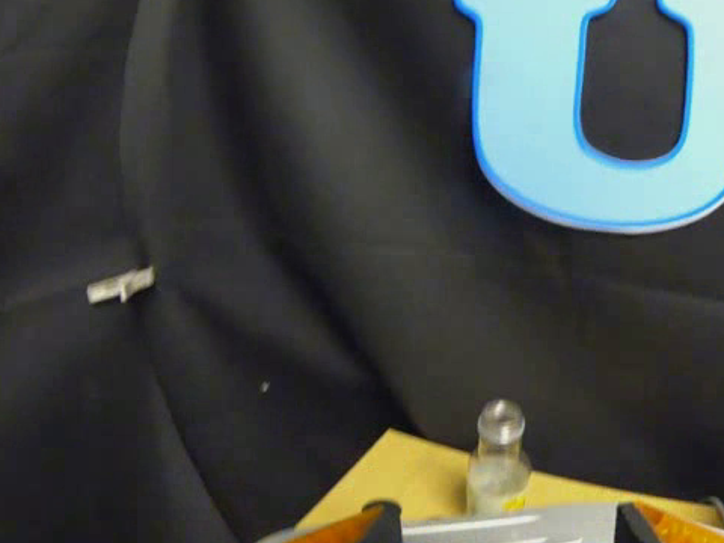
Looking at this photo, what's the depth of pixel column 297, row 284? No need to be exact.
64 cm
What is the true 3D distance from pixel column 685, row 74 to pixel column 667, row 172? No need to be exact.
11 cm
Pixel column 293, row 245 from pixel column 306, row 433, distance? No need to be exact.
35 cm
